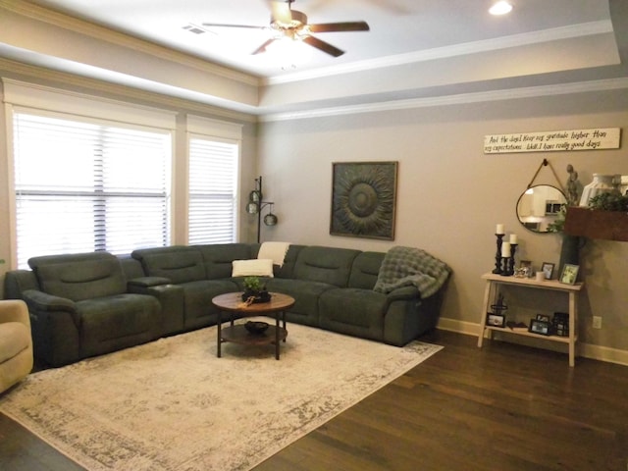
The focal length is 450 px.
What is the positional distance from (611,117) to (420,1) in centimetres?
221

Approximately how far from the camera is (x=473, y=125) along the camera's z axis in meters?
4.85

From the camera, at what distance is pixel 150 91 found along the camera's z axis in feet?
16.8

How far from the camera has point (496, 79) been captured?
4.22 m

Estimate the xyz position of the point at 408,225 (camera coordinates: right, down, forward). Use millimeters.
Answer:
(1125, -122, 5348)

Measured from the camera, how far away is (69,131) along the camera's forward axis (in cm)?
457

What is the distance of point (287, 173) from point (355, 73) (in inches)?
72.3

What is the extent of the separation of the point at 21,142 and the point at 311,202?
11.0ft

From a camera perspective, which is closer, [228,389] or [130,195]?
[228,389]

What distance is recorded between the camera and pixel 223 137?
6129 mm

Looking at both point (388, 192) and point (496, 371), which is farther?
point (388, 192)

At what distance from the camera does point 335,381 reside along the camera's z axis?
3568 mm

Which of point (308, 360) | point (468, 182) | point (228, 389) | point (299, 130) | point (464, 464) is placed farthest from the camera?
point (299, 130)

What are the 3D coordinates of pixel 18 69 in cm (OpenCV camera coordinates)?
(-270, -152, 411)

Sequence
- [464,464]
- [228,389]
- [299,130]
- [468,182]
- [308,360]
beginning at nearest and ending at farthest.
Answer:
1. [464,464]
2. [228,389]
3. [308,360]
4. [468,182]
5. [299,130]

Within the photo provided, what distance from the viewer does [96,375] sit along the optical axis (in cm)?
353

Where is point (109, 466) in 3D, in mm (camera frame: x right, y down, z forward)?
(-1072, 1211, 2357)

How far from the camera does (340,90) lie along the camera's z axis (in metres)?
5.16

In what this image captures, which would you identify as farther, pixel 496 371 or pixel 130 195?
pixel 130 195

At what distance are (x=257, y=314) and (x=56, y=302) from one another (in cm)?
162

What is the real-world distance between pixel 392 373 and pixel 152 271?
9.25ft

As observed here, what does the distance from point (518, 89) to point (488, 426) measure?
3269 millimetres

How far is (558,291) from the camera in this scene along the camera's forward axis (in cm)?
442
